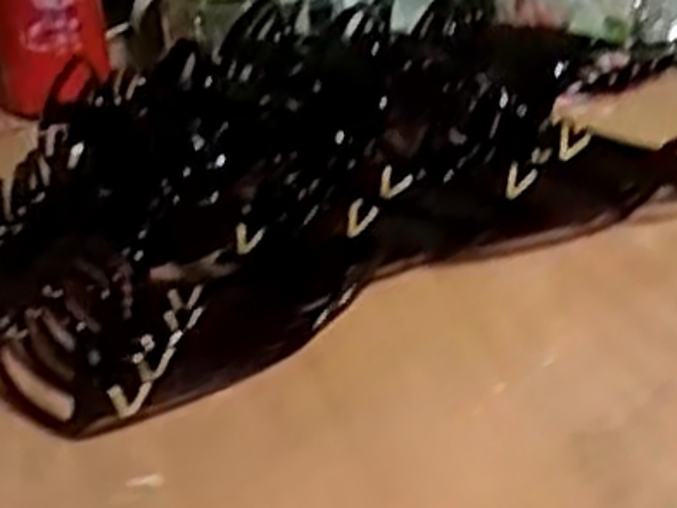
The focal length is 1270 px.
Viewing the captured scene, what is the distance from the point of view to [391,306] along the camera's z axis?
1.768ft

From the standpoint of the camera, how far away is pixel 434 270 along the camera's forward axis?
557 millimetres

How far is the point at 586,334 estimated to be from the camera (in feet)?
1.735

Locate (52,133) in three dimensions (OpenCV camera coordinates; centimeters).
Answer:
(-13.8, -5.8, 60.9)

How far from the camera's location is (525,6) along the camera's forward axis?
2.400 feet

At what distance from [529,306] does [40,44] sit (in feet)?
1.084

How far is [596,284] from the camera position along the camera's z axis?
22.22 inches

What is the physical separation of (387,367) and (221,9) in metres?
0.291

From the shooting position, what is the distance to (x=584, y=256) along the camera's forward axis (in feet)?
1.895

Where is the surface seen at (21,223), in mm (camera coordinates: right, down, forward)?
(-140, -13, 560)

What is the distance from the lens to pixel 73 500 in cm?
45.9

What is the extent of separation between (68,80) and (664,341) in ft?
0.976

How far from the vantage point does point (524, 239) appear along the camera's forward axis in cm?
57.6

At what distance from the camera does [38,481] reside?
0.466 metres

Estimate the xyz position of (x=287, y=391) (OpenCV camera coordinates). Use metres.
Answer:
(-0.020, 0.053, 0.492)

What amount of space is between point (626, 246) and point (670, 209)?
3.5cm

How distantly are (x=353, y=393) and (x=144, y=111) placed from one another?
176 mm
